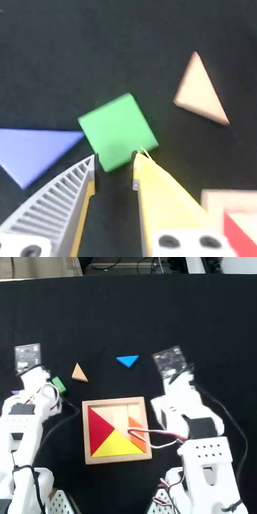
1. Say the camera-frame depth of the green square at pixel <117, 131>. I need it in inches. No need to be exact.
6
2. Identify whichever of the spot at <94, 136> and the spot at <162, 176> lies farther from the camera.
spot at <94, 136>
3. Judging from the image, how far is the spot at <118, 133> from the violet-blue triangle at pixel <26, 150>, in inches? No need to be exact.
2
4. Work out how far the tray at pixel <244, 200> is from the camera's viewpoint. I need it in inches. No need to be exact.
6
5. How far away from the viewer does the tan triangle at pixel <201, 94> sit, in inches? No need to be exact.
6
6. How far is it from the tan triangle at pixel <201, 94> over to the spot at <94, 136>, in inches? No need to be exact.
3
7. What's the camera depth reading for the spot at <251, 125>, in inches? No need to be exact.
6
